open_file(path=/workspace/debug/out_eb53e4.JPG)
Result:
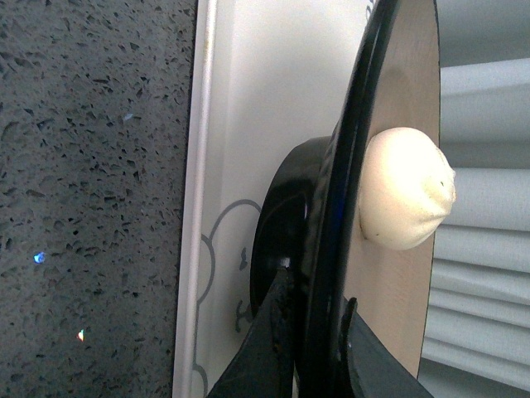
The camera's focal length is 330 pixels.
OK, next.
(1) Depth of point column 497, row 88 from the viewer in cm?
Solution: Along the camera's viewing axis, point column 497, row 88 is 30.4 centimeters out.
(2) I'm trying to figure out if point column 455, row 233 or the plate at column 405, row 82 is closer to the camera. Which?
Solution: Of the two, point column 455, row 233 and the plate at column 405, row 82, the one nearest the camera is the plate at column 405, row 82.
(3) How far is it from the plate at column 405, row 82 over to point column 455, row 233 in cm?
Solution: Point column 455, row 233 lies at a distance from the plate at column 405, row 82 of about 23.8 centimeters.
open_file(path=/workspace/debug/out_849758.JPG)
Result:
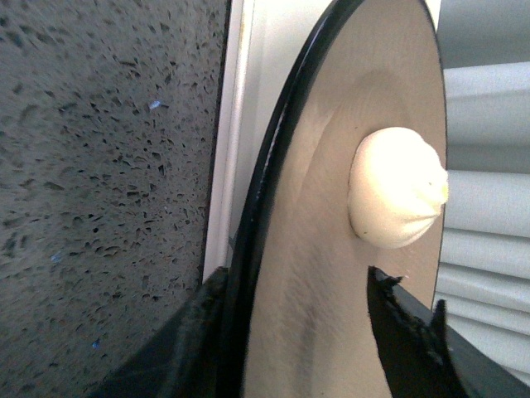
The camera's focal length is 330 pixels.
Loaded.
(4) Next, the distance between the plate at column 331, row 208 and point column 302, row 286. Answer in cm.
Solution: From the plate at column 331, row 208 to point column 302, row 286 it is 3.5 centimeters.
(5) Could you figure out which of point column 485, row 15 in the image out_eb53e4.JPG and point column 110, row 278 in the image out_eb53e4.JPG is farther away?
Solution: Of the two, point column 485, row 15 in the image out_eb53e4.JPG and point column 110, row 278 in the image out_eb53e4.JPG, the farther is point column 485, row 15 in the image out_eb53e4.JPG.
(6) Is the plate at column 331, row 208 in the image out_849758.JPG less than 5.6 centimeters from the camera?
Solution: Nope.
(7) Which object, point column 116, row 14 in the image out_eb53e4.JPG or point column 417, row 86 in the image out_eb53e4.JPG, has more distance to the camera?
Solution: When point column 116, row 14 in the image out_eb53e4.JPG and point column 417, row 86 in the image out_eb53e4.JPG are compared by camera distance, the farther is point column 417, row 86 in the image out_eb53e4.JPG.
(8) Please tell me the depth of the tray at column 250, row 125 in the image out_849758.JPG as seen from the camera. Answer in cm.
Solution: The camera sees the tray at column 250, row 125 in the image out_849758.JPG at a depth of 12.1 centimeters.
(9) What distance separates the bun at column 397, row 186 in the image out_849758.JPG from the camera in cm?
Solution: Measured from the camera, the bun at column 397, row 186 in the image out_849758.JPG is 13.7 centimeters away.
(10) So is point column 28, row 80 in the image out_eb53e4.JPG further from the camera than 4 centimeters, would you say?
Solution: Yep.
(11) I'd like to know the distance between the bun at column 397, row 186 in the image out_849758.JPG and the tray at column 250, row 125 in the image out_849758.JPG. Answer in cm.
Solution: The direct distance between the bun at column 397, row 186 in the image out_849758.JPG and the tray at column 250, row 125 in the image out_849758.JPG works out to 6.7 centimeters.
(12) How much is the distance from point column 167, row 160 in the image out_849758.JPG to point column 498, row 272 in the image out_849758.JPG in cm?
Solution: Taking depth into account, point column 167, row 160 in the image out_849758.JPG and point column 498, row 272 in the image out_849758.JPG are 34.3 centimeters apart.
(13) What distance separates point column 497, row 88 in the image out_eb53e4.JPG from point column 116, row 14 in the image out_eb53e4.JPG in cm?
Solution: Taking depth into account, point column 497, row 88 in the image out_eb53e4.JPG and point column 116, row 14 in the image out_eb53e4.JPG are 33.4 centimeters apart.
